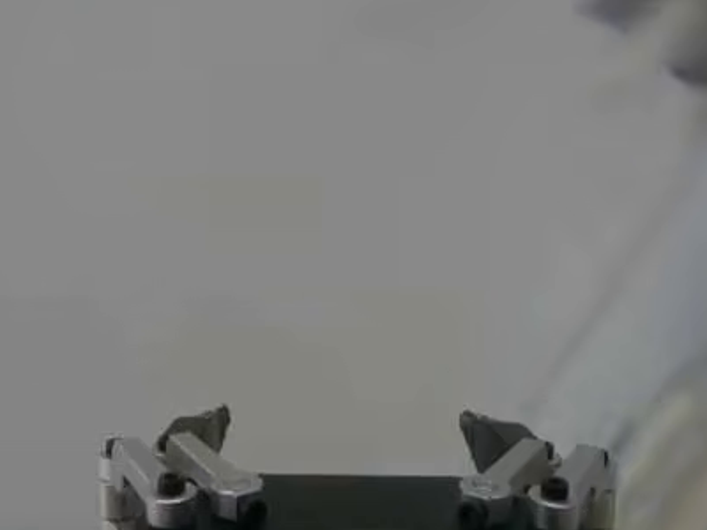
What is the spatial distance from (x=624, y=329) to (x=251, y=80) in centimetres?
48.1

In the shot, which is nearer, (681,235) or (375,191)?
(681,235)

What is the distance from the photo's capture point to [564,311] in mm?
674

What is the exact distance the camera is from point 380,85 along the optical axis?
67.2 cm

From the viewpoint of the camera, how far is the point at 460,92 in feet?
2.20

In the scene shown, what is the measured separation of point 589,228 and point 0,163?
0.70 metres

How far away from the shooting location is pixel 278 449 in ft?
2.29

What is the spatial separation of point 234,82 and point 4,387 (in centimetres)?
47.7

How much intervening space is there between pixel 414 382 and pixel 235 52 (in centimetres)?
43.9

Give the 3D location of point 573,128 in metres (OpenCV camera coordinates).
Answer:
(0.246, -0.153, 0.667)

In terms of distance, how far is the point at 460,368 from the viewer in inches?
26.91

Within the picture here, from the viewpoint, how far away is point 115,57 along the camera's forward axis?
0.68 m

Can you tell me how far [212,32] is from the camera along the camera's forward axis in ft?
2.22

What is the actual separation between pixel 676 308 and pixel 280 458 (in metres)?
0.46

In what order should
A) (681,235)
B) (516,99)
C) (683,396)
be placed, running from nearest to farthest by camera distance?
(683,396)
(681,235)
(516,99)

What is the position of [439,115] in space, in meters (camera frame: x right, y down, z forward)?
(0.097, -0.170, 0.672)

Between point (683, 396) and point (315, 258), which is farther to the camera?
point (315, 258)

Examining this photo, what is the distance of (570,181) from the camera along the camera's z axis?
0.67 metres

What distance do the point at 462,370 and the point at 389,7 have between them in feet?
1.39

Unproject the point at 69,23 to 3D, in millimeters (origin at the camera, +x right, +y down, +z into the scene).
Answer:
(-339, -288, 680)

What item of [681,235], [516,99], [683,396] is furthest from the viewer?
[516,99]

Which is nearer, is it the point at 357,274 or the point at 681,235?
the point at 681,235

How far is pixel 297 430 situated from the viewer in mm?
695
